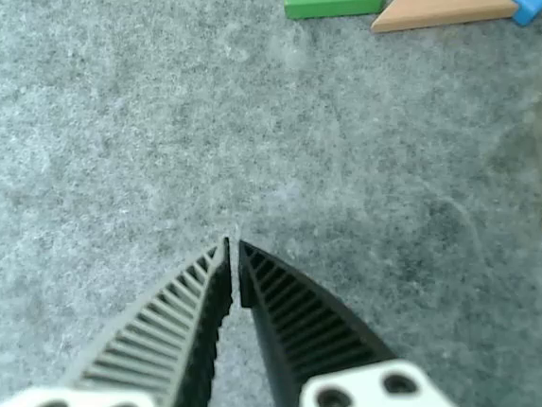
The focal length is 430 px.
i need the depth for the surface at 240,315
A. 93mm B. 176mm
A. 93mm
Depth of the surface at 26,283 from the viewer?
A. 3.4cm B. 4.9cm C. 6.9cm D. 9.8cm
D. 9.8cm
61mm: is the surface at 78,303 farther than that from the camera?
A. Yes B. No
A. Yes
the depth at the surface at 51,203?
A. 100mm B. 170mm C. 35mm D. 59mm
A. 100mm
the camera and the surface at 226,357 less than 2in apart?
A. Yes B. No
B. No
